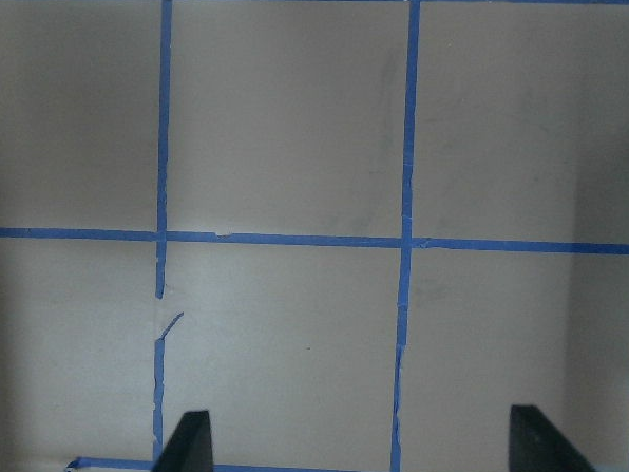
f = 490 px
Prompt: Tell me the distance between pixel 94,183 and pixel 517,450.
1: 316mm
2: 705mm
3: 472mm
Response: 3: 472mm

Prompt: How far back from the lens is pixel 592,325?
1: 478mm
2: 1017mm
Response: 1: 478mm

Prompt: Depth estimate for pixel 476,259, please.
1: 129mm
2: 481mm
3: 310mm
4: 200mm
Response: 2: 481mm

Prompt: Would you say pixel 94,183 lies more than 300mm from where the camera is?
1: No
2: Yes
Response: 2: Yes

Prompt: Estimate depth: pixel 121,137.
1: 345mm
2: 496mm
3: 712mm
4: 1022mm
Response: 2: 496mm

